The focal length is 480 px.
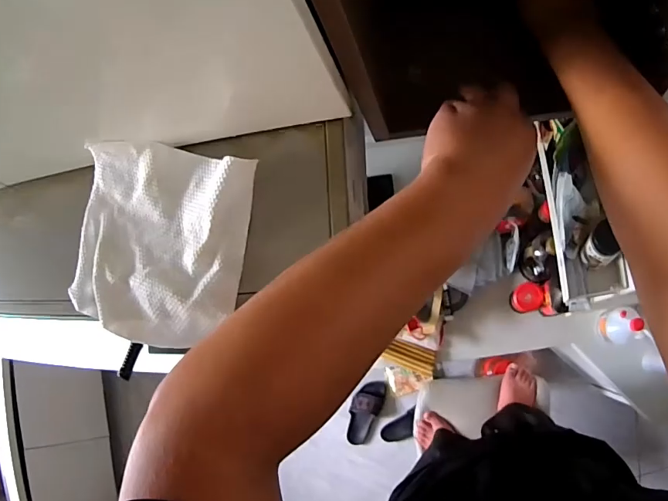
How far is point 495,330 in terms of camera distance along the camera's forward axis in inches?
42.21

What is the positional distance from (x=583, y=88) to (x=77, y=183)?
0.514m

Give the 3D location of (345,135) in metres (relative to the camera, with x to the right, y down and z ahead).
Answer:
(0.009, -0.097, 0.397)

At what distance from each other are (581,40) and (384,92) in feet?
0.671

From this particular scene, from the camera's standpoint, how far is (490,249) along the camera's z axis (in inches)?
40.57

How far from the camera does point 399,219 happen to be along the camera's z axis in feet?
1.011

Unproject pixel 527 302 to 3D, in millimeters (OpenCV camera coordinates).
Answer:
(406, 118, 948)

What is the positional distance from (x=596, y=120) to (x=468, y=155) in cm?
10.9

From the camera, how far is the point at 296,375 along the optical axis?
263 mm

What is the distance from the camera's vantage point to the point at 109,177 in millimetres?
425

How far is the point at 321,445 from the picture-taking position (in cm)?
171.8

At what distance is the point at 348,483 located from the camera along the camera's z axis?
170.9cm

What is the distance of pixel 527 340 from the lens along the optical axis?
1.113m

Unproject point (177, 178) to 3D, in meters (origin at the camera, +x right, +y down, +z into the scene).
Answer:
(-0.146, -0.063, 0.420)

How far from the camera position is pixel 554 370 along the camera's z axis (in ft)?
5.013
